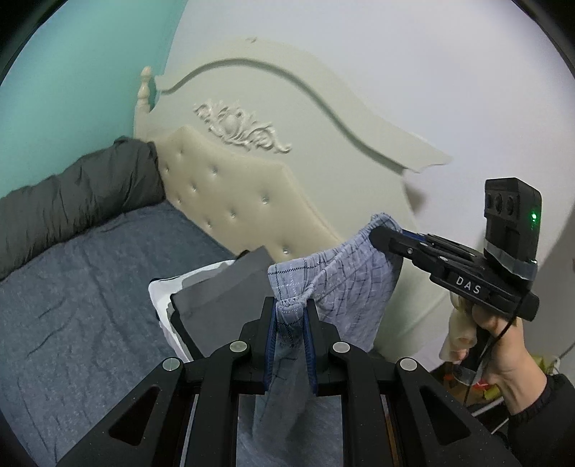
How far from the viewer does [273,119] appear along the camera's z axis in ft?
1.45

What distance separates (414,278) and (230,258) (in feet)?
1.78

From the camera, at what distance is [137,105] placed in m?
0.70

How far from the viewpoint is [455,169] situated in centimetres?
35.2

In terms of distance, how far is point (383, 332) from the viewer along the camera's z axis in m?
0.51

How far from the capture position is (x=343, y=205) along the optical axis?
0.44m

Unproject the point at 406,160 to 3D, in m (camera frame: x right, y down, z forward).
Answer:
(0.206, -0.147, 0.322)

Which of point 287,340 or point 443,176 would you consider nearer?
point 287,340

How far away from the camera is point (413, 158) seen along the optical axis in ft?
1.03

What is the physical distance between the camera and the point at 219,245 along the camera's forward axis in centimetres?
72.7

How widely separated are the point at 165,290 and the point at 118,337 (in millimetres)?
203

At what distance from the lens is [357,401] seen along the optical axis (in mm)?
52

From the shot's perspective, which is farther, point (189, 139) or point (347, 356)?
point (189, 139)

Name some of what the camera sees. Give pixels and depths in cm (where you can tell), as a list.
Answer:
- blue checked shorts [345, 277]
- blue bedspread [90, 287]
- tufted cream headboard [230, 194]: 59.5 cm

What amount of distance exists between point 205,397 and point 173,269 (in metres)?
0.64

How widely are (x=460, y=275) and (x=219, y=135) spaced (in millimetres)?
621

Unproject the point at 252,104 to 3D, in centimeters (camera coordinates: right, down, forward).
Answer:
(-8.5, -33.9, 45.0)

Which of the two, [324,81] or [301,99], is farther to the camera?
[301,99]
